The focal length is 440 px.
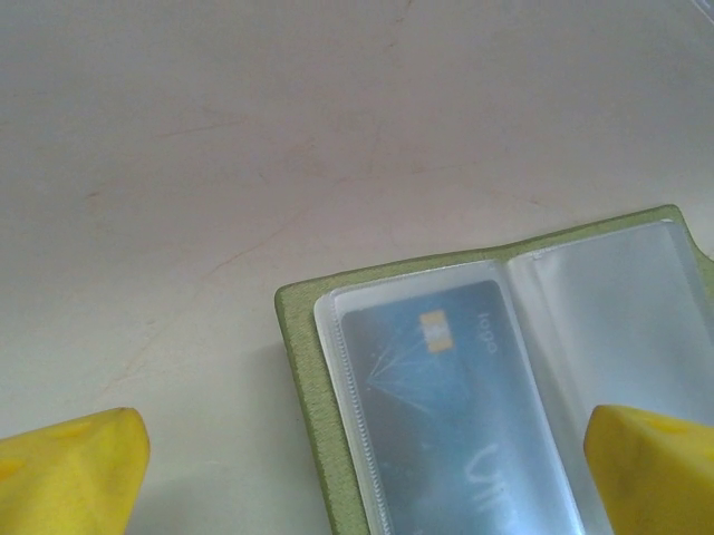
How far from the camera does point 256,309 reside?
0.137 metres

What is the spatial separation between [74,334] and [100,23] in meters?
0.106

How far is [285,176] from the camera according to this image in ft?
0.483

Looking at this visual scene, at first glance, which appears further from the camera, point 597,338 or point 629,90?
point 629,90

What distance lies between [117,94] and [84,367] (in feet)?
0.291

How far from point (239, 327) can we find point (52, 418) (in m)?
0.056

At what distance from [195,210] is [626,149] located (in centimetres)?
16.2

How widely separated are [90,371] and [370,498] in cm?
8.7

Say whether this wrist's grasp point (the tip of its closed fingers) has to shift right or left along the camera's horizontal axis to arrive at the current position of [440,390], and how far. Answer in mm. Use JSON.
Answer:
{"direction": "right", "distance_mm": 21}

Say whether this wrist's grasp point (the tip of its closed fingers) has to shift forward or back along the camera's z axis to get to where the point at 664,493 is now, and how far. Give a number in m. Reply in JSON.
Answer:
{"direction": "back", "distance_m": 0.023}

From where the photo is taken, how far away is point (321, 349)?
0.377 ft

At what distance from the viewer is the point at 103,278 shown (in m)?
0.132

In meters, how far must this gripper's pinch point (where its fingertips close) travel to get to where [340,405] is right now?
0.019

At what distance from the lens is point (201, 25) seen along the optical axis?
15.5 centimetres

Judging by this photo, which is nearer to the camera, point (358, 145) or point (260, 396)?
point (260, 396)

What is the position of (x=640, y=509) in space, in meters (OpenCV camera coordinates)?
(0.050, 0.043, 0.077)

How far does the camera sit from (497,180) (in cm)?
15.9

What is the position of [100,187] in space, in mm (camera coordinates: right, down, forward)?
(-81, -25, 138)

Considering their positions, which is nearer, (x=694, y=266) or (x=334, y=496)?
(x=334, y=496)

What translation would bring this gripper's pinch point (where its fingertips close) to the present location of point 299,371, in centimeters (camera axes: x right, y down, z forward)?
(-1.7, -0.8, 2.0)

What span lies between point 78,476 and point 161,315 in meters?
0.063

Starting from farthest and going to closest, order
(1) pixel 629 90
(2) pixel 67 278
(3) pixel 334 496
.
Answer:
1. (1) pixel 629 90
2. (2) pixel 67 278
3. (3) pixel 334 496

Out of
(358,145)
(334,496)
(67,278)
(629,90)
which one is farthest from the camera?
(629,90)

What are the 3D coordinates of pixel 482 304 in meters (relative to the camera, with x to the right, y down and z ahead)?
(0.037, 0.011, 0.132)

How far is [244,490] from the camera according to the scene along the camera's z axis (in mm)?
125

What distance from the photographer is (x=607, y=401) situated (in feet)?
0.458

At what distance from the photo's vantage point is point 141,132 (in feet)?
0.470
